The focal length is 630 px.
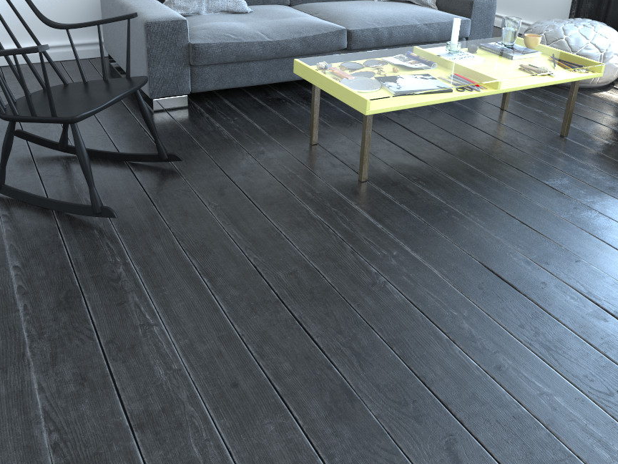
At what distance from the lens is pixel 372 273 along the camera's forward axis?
2086 mm

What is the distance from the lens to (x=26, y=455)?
4.77 ft

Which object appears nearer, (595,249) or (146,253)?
(146,253)

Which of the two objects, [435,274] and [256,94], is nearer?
[435,274]

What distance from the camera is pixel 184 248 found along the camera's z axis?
217cm

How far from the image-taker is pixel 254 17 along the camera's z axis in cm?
361

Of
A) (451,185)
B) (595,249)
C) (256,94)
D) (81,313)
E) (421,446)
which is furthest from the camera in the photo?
(256,94)

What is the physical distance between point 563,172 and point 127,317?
2004 millimetres

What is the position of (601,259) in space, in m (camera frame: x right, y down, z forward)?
(1.02, 0.09, 2.22)

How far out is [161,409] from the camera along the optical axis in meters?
1.58

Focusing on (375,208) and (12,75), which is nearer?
(375,208)

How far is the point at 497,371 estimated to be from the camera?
1732 millimetres

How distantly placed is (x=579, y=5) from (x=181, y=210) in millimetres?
3614

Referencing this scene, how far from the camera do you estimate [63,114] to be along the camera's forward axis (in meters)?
2.14

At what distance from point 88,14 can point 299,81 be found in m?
1.44

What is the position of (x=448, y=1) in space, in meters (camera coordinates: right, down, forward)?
(0.95, -1.56, 4.10)

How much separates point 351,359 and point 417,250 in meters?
0.60

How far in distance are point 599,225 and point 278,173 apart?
1.29 metres

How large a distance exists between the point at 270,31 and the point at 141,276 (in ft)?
6.18

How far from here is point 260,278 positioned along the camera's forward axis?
2038 mm

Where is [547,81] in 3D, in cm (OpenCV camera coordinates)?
(110, -68, 282)

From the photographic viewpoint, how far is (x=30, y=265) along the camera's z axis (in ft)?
6.71

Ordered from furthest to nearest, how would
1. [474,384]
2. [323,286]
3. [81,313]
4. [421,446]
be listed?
[323,286] > [81,313] > [474,384] > [421,446]
